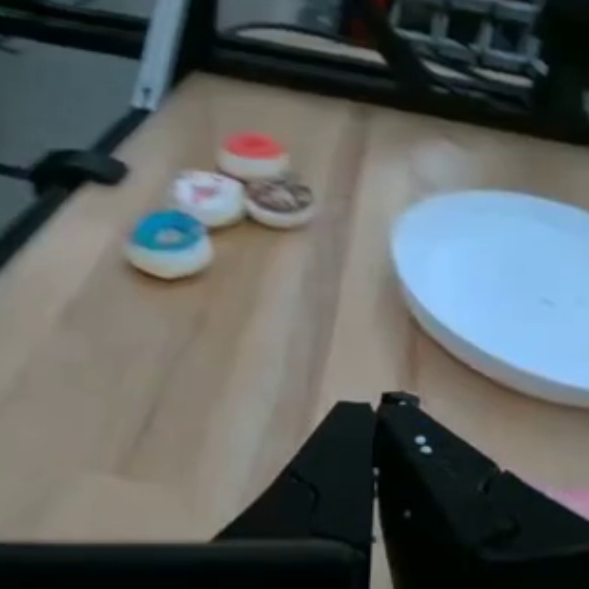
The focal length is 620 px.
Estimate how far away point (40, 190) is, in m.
0.40
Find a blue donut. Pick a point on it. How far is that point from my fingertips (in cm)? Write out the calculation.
Where the fingertips would meet: pixel (372, 415), depth ≈ 10.9 cm
Blue donut: pixel (164, 221), depth ≈ 35.2 cm
Forward = object depth - fingertip depth = 35.2 - 10.9 = 24.3 cm
Right of the fingertips ≈ -9.6 cm
Down from the fingertips ≈ -7.0 cm
Total distance = √(forward² + right² + down²) = √(24.3² + (-9.6)² + (-7.0)²) = 27.0 cm
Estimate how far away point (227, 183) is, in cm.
39.7
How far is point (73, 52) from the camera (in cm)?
60.0
